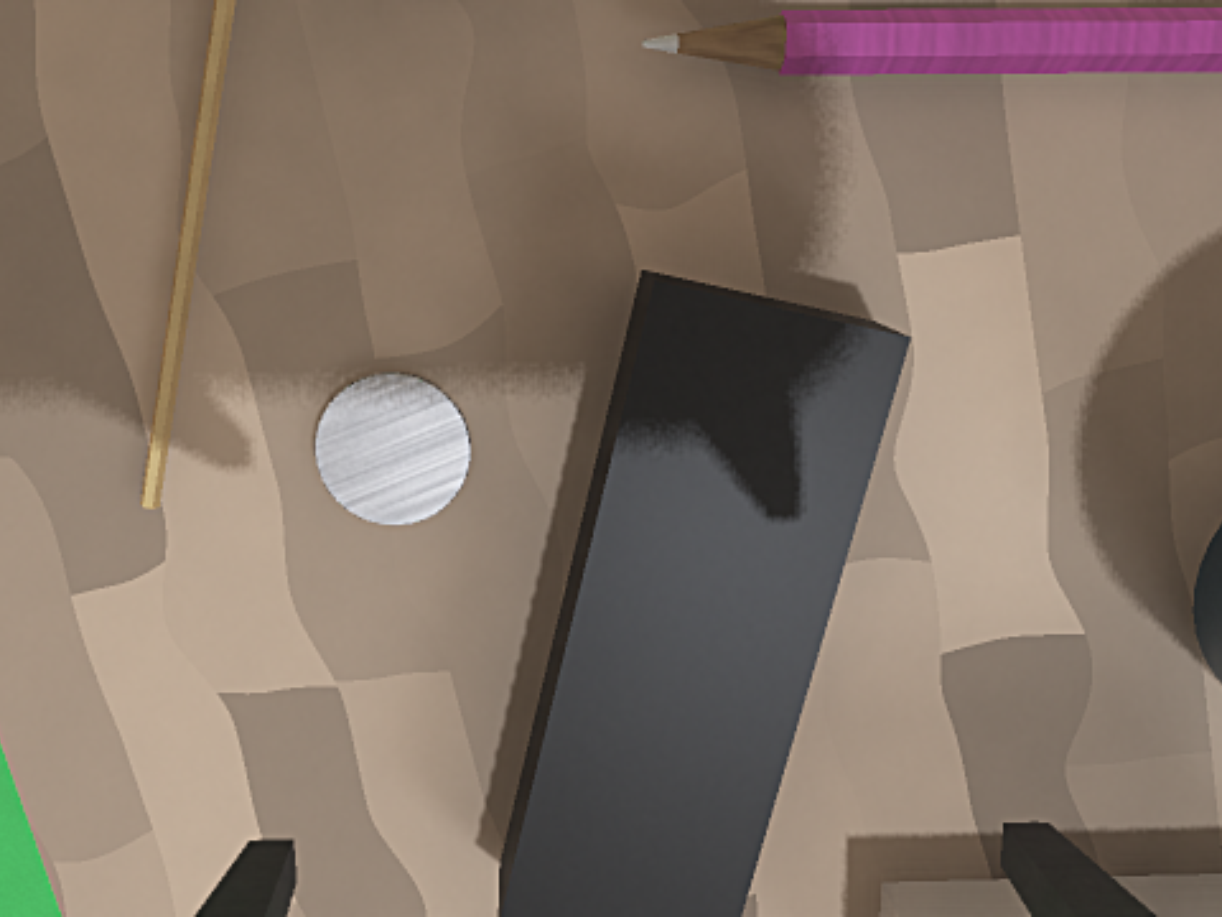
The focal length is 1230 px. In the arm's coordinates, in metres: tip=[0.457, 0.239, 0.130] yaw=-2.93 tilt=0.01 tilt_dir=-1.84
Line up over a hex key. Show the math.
Hex key: at (187, 250)
Spot straight below the gripper: (605, 620)
Error right in the picture ≈ -0.059 m
Error up in the picture ≈ 0.054 m
Picture right, in the arm's axes = (cos(yaw), sin(yaw)) = (cos(-2.93), sin(-2.93)) = (-0.978, -0.210)
Picture up, in the arm's axes = (-sin(yaw), cos(yaw)) = (0.210, -0.978)
Move = error right · picture right + error up · picture up = -0.059 · (-0.978, -0.210) + 0.054 · (0.210, -0.978) = (0.069, -0.040) m
Goal = tip + move = (0.457, 0.239) + (0.069, -0.040) = (0.526, 0.199) m
Distance to move = √(0.069² + (-0.040)²) = 0.080 m
Already lined up (within 0.02 m)? 0.080 ≥ 0.02, so no
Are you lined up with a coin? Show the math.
Coin: at (393, 449)
Spot straight below the gripper: (605, 620)
Error right in the picture ≈ -0.031 m
Error up in the picture ≈ 0.023 m
Picture right, in the arm's axes = (cos(yaw), sin(yaw)) = (cos(-2.93), sin(-2.93)) = (-0.978, -0.210)
Picture up, in the arm's axes = (-sin(yaw), cos(yaw)) = (0.210, -0.978)
Move = error right · picture right + error up · picture up = -0.031 · (-0.978, -0.210) + 0.023 · (0.210, -0.978) = (0.035, -0.016) m
Goal = tip + move = (0.457, 0.239) + (0.035, -0.016) = (0.492, 0.223) m
Distance to move = √(0.035² + (-0.016)²) = 0.038 m
Lined up (within 0.02 m)? 0.038 ≥ 0.02, so no
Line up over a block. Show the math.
Block: at (696, 602)
Spot straight below the gripper: (605, 620)
Error right in the picture ≈ 0.014 m
Error up in the picture ≈ 0.002 m
Picture right, in the arm's axes = (cos(yaw), sin(yaw)) = (cos(-2.93), sin(-2.93)) = (-0.978, -0.210)
Picture up, in the arm's axes = (-sin(yaw), cos(yaw)) = (0.210, -0.978)
Move = error right · picture right + error up · picture up = 0.014 · (-0.978, -0.210) + 0.002 · (0.210, -0.978) = (-0.013, -0.005) m
Goal = tip + move = (0.457, 0.239) + (-0.013, -0.005) = (0.444, 0.234) m
Distance to move = √((-0.013)² + (-0.005)²) = 0.014 m
Already lined up (within 0.02 m)? 0.014 < 0.02, so yes
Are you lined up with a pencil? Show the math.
Pencil: at (1024, 42)
Spot straight below the gripper: (605, 620)
Error right in the picture ≈ 0.060 m
Error up in the picture ≈ 0.079 m
Picture right, in the arm's axes = (cos(yaw), sin(yaw)) = (cos(-2.93), sin(-2.93)) = (-0.978, -0.210)
Picture up, in the arm's axes = (-sin(yaw), cos(yaw)) = (0.210, -0.978)
Move = error right · picture right + error up · picture up = 0.060 · (-0.978, -0.210) + 0.079 · (0.210, -0.978) = (-0.042, -0.090) m
Goal = tip + move = (0.457, 0.239) + (-0.042, -0.090) = (0.415, 0.149) m
Distance to move = √((-0.042)² + (-0.090)²) = 0.099 m
Lined up (within 0.02 m)? 0.099 ≥ 0.02, so no
